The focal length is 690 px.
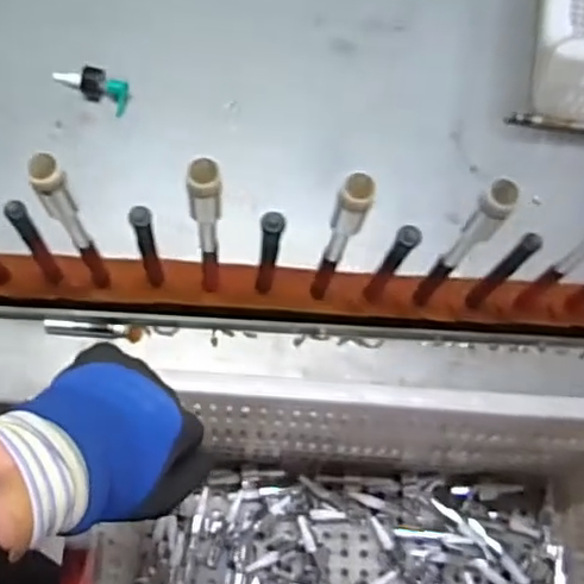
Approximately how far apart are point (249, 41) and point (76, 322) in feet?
1.255

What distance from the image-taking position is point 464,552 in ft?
2.549

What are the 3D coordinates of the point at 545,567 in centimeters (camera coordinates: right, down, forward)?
(28.9, 31.7, 78.0)

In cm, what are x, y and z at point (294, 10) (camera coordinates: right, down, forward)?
(0.0, -32.1, 83.5)

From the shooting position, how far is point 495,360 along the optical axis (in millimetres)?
720

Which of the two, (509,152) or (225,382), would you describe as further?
(509,152)

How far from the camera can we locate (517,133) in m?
0.817

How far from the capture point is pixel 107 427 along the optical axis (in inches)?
14.48

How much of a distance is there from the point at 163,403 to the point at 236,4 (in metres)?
0.578

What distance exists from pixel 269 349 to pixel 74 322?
7.83 inches

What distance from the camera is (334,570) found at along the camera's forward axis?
30.03 inches

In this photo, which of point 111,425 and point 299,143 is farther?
point 299,143

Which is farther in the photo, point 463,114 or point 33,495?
point 463,114

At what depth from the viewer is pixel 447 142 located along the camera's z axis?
0.789 meters

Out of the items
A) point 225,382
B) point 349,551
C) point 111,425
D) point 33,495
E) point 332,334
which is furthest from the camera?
point 349,551

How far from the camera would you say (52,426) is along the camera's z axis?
0.352m

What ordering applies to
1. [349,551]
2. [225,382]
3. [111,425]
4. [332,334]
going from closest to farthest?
[111,425], [225,382], [332,334], [349,551]

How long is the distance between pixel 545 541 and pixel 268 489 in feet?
1.070

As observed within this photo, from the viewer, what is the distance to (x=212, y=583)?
740mm

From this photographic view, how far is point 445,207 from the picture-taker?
29.97 inches

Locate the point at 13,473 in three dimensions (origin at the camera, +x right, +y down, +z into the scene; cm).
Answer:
(-13.9, 9.1, 32.6)

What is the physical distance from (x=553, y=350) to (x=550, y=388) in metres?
0.044

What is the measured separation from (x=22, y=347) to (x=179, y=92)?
33.4 centimetres
